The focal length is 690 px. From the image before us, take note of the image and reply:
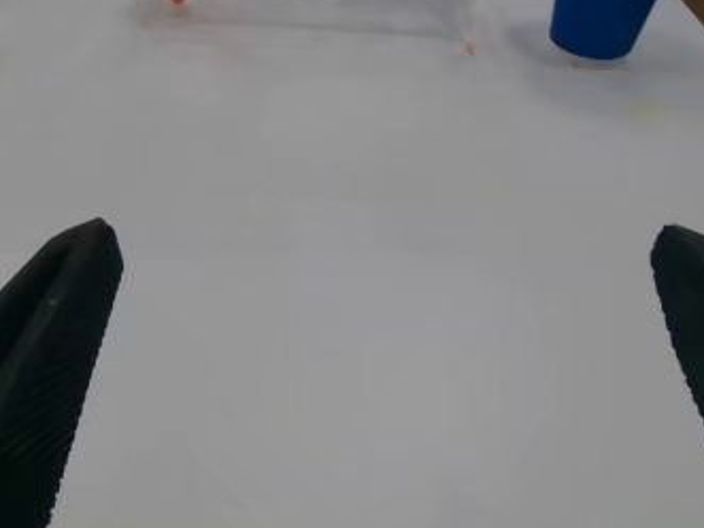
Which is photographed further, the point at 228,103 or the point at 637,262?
the point at 228,103

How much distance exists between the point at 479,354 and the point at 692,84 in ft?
1.032

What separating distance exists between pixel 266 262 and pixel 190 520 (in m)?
0.131

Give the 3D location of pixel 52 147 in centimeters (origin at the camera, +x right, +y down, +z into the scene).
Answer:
(-16.8, -6.5, 38.2)

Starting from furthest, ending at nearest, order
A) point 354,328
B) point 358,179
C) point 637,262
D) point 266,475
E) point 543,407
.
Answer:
point 358,179, point 637,262, point 354,328, point 543,407, point 266,475

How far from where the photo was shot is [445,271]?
0.334 m

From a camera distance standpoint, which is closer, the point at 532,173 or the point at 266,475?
the point at 266,475

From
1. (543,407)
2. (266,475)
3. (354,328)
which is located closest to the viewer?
(266,475)

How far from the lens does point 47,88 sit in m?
0.428

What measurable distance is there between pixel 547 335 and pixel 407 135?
16.3 centimetres

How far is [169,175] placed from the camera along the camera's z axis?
37.2 centimetres

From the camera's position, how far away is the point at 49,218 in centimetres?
34.0

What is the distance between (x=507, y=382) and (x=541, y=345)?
0.090 feet

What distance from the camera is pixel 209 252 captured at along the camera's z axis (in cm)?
33.1

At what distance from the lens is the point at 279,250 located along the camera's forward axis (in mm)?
336

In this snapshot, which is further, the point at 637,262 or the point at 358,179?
the point at 358,179

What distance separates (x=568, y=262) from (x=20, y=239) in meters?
0.268

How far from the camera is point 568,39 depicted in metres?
0.494

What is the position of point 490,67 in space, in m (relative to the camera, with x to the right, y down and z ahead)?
(0.097, -0.138, 0.487)

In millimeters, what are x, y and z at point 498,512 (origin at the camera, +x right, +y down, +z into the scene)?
(53, 89, 247)

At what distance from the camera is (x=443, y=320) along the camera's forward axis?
312 mm

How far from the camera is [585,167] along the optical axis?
0.408 m

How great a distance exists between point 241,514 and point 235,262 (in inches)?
4.99
